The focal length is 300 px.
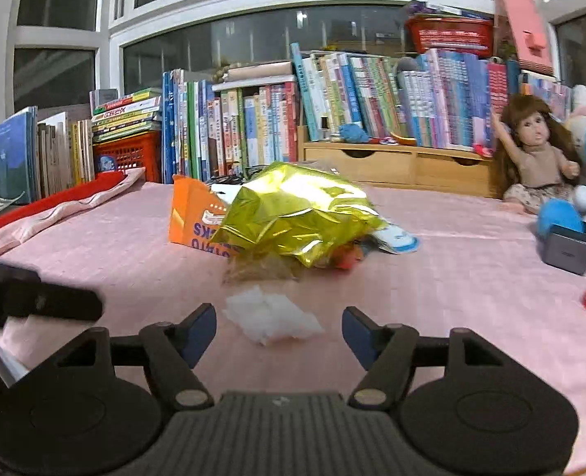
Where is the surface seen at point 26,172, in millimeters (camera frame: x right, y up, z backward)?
(-581, 143, -467)

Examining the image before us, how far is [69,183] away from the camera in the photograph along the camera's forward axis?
645 mm

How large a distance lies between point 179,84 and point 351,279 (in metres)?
0.653

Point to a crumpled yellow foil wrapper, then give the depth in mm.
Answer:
(298, 217), 270 mm

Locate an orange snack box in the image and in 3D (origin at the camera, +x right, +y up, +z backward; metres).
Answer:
(192, 217), at (-0.114, 0.024, -0.337)

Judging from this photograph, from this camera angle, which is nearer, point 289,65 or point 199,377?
point 199,377

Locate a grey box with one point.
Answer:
(565, 250)

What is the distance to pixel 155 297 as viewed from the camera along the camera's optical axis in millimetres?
250

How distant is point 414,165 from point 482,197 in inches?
7.04

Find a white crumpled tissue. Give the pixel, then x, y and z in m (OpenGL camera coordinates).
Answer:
[273,315], at (-0.015, -0.060, -0.230)

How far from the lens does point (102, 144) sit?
0.715 m

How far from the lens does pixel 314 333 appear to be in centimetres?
20.9

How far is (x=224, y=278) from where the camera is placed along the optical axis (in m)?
0.283

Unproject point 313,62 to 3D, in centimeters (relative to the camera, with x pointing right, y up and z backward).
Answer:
(5.2, 41.3, -63.8)

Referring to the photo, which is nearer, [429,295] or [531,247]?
[429,295]

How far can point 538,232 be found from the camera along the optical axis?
1.186 ft

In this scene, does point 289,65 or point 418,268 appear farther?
point 289,65

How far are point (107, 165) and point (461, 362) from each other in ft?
3.023

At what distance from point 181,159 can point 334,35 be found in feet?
1.981

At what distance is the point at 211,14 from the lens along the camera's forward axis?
753 millimetres

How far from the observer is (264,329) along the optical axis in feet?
0.703
